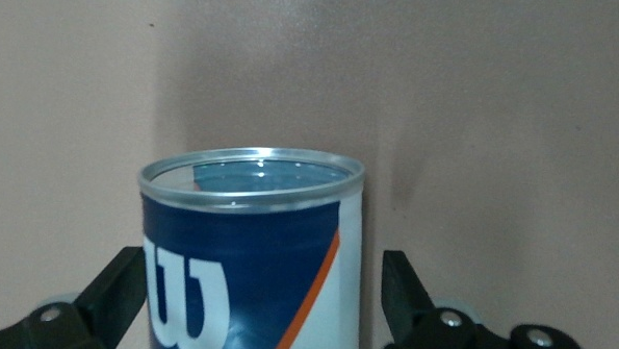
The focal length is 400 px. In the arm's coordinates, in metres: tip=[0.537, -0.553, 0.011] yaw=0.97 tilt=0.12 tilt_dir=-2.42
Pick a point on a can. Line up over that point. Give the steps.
Can: at (253, 269)
Going straight down, the gripper lands at: (264, 273)
Gap right in the picture ≈ 0.009 m (measured in the arm's xy plane; from this camera angle, the point appears left of the landing spot)
Gap up in the picture ≈ 0.026 m
Picture right, in the arm's axes = (cos(yaw), sin(yaw)) = (cos(0.97), sin(0.97)) = (0.565, 0.825)
Picture up, in the arm's axes = (-sin(yaw), cos(yaw)) = (-0.825, 0.565)
Move = gap right × picture right + gap up × picture up = 0.009 × (0.565, 0.825) + 0.026 × (-0.825, 0.565) = (-0.016, 0.022) m
Goal = tip + move = (0.537, -0.553) + (-0.016, 0.022) = (0.521, -0.531) m
Distance to move = √((-0.016)² + 0.022²) = 0.027 m
Lined up before moving (within 0.02 m)? 0.027 ≥ 0.02, so no
